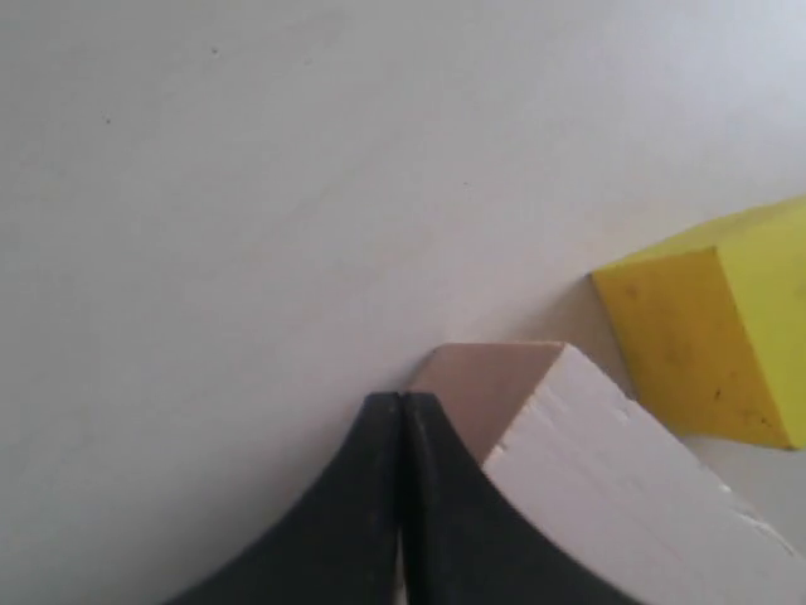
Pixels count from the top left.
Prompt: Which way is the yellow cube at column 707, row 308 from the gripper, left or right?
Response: right

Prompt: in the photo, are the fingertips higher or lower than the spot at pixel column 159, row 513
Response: higher

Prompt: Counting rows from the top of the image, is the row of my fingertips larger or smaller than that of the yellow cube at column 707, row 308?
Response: larger

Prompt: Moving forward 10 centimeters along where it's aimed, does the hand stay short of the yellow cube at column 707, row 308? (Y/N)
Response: N

